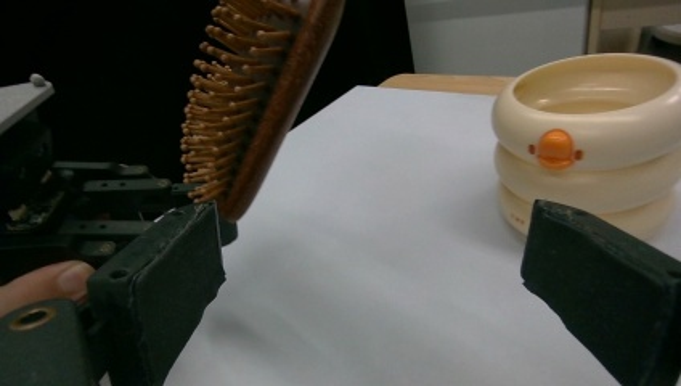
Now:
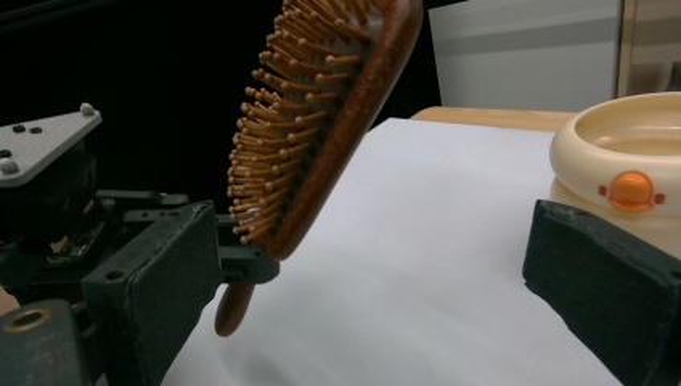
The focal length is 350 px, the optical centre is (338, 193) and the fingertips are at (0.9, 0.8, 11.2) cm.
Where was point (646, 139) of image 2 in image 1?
[581, 100]
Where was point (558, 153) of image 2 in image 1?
[498, 115]
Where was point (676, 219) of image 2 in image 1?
[595, 174]
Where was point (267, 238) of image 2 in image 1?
[219, 201]
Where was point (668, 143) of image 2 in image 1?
[599, 104]
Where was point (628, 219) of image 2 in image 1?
[556, 176]
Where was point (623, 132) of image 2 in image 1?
[561, 94]
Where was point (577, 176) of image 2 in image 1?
[512, 136]
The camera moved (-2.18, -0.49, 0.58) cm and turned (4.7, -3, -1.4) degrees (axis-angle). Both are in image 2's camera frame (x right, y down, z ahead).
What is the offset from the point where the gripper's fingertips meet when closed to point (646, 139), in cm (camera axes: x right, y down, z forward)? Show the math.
In image 1: (581, 100)
Lens distortion: small
With the camera's turn undone = (581, 100) rotated by (-4.7, 3, 1.4) degrees = (606, 133)
Parallax in x = 606 - 646 = -40 px
Pixels from centre = 606 - 338 = 268 px
Depth = (focal length * move right - pixels from centre * move ahead) / parallax = (350 * (-2.18) - 268 * 0.58) / (-40) = (-763 - 155.44) / (-40) = -918.44 / (-40) = 23.0 cm
Right of the camera: about 20.5 cm
Down from the camera: about -3.6 cm
Offset = (right, down, depth) - fingertips = (20.5, -3.6, 23.0) - (0.9, 0.8, 11.2) = (19.6, -4.4, 11.8) cm
Is that point where the fingertips would close? no
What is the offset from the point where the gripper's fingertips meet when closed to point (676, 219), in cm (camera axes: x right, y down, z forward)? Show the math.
In image 1: (595, 174)
Lens distortion: small
With the camera's turn undone = (595, 174) rotated by (-4.7, 3, 1.4) degrees = (624, 209)
Parallax in x = 624 - 676 = -52 px
Pixels from centre = 624 - 338 = 286 px
Depth = (focal length * move right - pixels from centre * move ahead) / parallax = (350 * (-2.18) - 286 * 0.58) / (-52) = (-763 - 165.88) / (-52) = -928.88 / (-52) = 17.9 cm
Right of the camera: about 17.5 cm
Down from the camera: about 1.3 cm
Offset = (right, down, depth) - fingertips = (17.5, 1.3, 17.9) - (0.9, 0.8, 11.2) = (16.6, 0.5, 6.7) cm
Is that point where the fingertips would close? no
